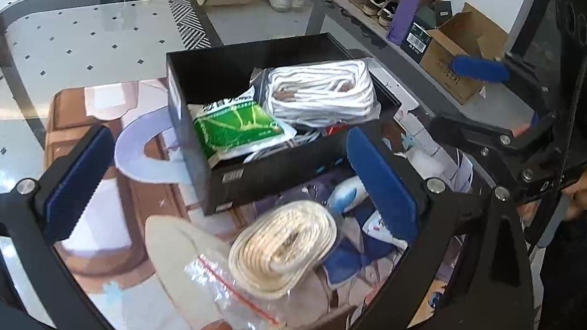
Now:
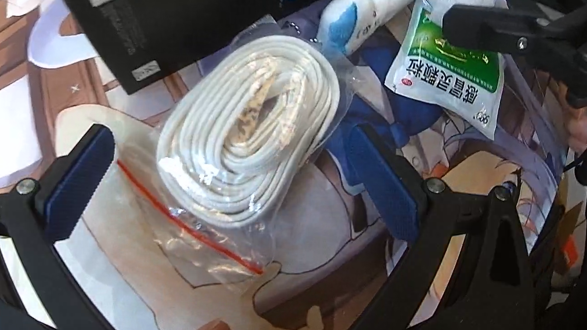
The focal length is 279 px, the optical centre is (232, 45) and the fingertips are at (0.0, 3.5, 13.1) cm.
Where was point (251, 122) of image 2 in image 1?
[287, 248]
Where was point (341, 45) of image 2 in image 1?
[342, 208]
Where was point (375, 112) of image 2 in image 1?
[353, 246]
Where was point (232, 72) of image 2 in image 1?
[278, 220]
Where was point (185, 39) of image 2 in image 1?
[250, 191]
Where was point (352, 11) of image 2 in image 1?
[353, 192]
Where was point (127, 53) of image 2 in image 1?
[223, 199]
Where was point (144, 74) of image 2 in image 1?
[222, 207]
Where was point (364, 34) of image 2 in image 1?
[357, 203]
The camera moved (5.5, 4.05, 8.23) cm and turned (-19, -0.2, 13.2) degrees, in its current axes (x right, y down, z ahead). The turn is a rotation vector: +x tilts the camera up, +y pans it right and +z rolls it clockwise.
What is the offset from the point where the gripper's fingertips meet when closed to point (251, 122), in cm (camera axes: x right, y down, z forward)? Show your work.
Match in image 1: (287, 248)
Lens distortion: too large to triangulate
Estimated depth ≈ 10.0 cm
Right of the camera = (x - centre x) * depth / focal length = (251 - 232) * 10.0 / 279 = 0.7 cm
Down from the camera = (y - centre y) * depth / focal length = (122 - 45) * 10.0 / 279 = 2.8 cm
From the fingertips = (right, down, depth) - fingertips = (0.7, 2.8, 10.0) - (0.0, 3.5, 13.1) = (0.7, -0.7, -3.1) cm
Between the fingers? maybe
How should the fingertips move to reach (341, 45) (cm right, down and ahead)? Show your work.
Match in image 1: (342, 208)
Lens distortion: too large to triangulate
Estimated depth ≈ 12.0 cm
Right of the camera ≈ 5.0 cm
Down from the camera ≈ 0.0 cm
From the fingertips = (right, down, depth) - fingertips = (5.0, 0.0, 12.0) - (0.0, 3.5, 13.1) = (5.0, -3.5, -1.1) cm
Between the fingers? no
